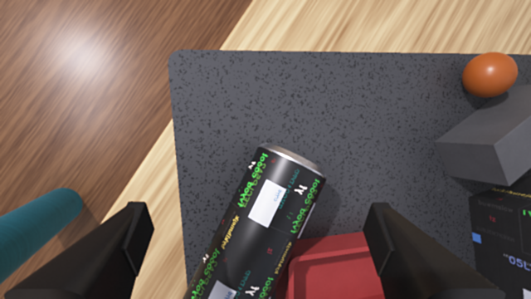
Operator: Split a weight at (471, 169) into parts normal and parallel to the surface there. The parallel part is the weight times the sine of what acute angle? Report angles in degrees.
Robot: 90
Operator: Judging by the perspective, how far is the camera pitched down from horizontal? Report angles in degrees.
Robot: 73
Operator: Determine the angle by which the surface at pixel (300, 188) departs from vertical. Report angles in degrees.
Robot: 86
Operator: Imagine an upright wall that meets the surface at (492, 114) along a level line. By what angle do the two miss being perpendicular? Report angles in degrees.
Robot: 90
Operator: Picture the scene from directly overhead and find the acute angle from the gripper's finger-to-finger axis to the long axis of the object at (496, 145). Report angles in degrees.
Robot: 31
